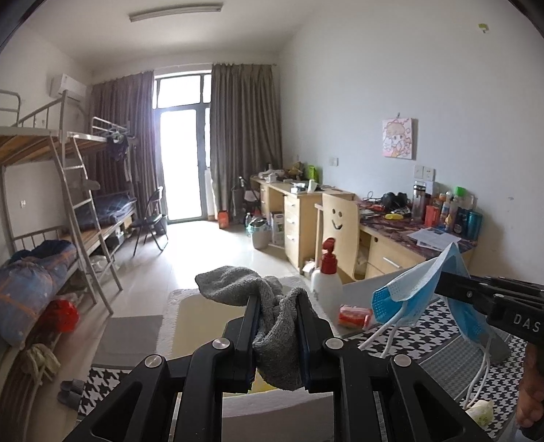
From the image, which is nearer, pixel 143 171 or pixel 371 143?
pixel 371 143

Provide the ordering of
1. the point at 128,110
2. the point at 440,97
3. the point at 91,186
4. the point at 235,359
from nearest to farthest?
1. the point at 235,359
2. the point at 440,97
3. the point at 91,186
4. the point at 128,110

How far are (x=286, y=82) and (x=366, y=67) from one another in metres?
1.921

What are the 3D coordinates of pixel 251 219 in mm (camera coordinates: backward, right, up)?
(-2806, -257, 17)

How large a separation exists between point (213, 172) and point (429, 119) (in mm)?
3068

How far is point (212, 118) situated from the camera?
322.3 centimetres

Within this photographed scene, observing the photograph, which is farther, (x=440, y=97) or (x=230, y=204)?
(x=230, y=204)

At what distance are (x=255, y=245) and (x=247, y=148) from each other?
1.735 metres

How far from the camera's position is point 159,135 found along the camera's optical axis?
3.141m

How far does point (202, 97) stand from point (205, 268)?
9.257ft

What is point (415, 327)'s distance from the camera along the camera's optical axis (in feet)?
1.173

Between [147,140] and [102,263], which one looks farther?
[147,140]

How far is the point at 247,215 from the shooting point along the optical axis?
115.92 inches

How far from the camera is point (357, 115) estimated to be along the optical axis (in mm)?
1734

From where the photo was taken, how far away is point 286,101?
322.8 centimetres

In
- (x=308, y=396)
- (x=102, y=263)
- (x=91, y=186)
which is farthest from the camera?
(x=102, y=263)

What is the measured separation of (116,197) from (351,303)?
3.509 metres

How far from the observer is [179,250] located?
255.8 centimetres

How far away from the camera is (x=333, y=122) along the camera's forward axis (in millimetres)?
2115

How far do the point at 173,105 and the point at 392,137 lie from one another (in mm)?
3303

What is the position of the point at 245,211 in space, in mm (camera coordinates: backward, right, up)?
(-3227, -385, 135)

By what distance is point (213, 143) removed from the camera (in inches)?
131.07

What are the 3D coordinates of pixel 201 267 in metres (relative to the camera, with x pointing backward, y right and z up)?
(-2.177, -0.721, -0.460)
